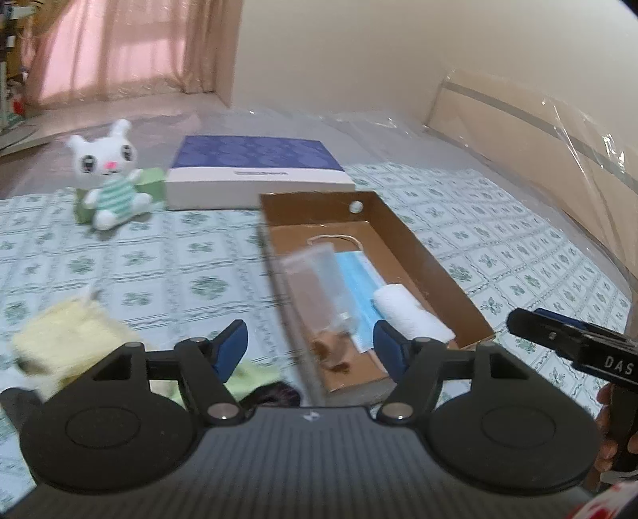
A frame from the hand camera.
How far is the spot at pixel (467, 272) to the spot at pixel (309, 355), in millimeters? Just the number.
372

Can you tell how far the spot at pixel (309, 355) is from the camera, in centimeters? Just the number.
26.0

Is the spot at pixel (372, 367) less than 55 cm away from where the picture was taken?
Yes.

